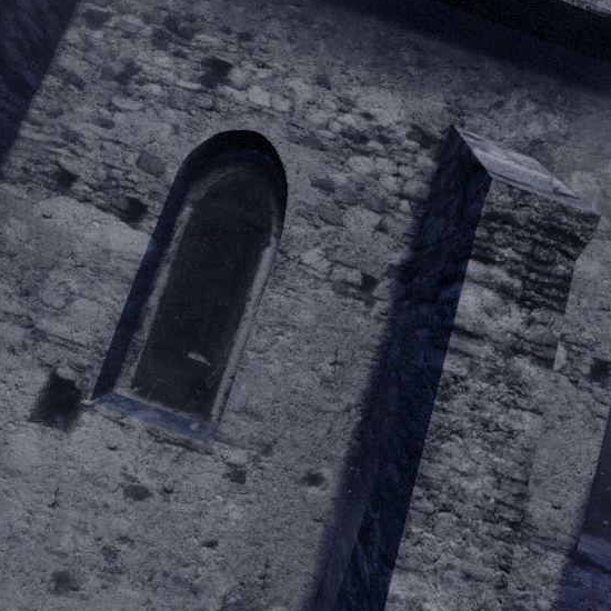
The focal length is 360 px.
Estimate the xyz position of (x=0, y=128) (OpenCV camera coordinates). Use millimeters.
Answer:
(-2531, -1475, 2827)

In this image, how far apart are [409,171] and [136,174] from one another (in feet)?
8.03

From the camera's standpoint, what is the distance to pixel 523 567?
123 inches

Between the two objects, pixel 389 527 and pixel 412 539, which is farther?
pixel 389 527

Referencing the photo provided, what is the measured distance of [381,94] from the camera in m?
3.22

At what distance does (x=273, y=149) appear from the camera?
319cm

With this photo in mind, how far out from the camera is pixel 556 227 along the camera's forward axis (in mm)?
2105

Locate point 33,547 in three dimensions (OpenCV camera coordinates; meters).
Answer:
(-2.15, 1.90, 2.87)

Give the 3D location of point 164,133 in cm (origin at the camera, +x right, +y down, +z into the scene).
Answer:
(-126, -154, 308)

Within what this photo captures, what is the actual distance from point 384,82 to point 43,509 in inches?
184

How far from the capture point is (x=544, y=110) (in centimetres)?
332

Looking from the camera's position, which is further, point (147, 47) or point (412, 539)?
point (147, 47)

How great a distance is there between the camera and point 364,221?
125 inches

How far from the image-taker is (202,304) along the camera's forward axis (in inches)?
134

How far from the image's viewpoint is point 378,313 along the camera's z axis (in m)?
3.13

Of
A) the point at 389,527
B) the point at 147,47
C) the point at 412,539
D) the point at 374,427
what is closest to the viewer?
the point at 412,539

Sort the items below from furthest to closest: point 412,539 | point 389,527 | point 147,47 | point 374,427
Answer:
1. point 147,47
2. point 374,427
3. point 389,527
4. point 412,539

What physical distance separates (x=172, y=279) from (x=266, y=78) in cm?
207

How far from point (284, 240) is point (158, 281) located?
1.32 metres

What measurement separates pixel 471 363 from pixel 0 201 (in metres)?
3.87

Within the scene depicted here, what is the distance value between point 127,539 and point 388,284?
2988 mm

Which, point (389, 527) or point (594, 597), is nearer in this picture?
point (389, 527)

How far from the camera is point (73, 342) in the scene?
2.95 m
